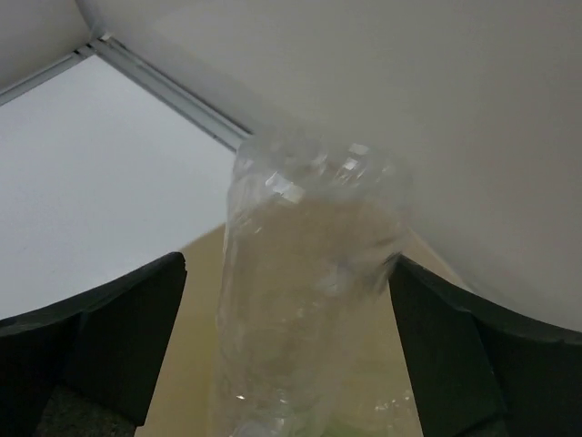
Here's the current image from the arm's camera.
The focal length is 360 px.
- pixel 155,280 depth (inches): 5
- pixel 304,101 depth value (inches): 19
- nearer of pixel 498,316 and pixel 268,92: pixel 498,316
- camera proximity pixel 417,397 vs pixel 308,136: pixel 417,397
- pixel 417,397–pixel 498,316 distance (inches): 2
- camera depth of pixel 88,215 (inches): 21
